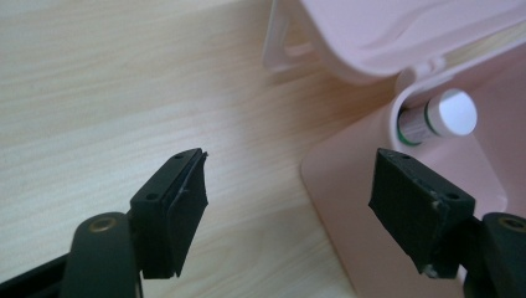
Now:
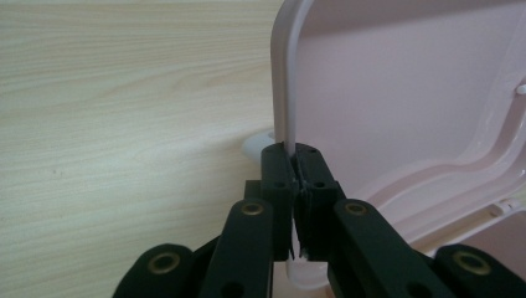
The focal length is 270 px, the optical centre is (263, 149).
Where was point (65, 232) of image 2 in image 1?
[56, 155]
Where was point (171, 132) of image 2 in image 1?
[164, 34]
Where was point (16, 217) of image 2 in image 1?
out of view
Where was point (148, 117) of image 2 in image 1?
[134, 20]
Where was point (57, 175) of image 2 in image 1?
[36, 91]
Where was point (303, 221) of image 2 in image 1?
on the gripper
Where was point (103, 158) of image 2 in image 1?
[89, 68]
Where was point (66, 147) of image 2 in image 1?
[41, 58]
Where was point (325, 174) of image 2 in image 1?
on the gripper
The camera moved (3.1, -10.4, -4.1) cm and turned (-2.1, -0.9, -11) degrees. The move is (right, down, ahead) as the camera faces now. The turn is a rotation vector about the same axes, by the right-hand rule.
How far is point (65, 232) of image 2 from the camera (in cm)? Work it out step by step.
Match in image 1: (56, 155)
Lens distortion: small
Without the rotation = (56, 155) rotated by (2.1, 0.9, 11) degrees = (66, 106)
Parallax in y = 106 - 232 = -126 px
Pixels from centre = 106 - 149 = -43 px
Depth = (focal length · move down - pixels from centre · move ahead) / parallax = (270 · (-10.4) - (-43) · (-4.1)) / (-126) = (-2808 - 176.3) / (-126) = -2984.3 / (-126) = 23.7 cm
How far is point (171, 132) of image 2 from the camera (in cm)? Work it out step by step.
Match in image 1: (164, 34)
Lens distortion: small
Without the rotation = (164, 34) rotated by (2.1, 0.9, 11) degrees = (192, 6)
Parallax in y = 6 - 132 = -126 px
Pixels from centre = 6 - 149 = -143 px
Depth = (focal length · move down - pixels from centre · move ahead) / parallax = (270 · (-10.4) - (-143) · (-4.1)) / (-126) = (-2808 - 586.3) / (-126) = -3394.3 / (-126) = 26.9 cm
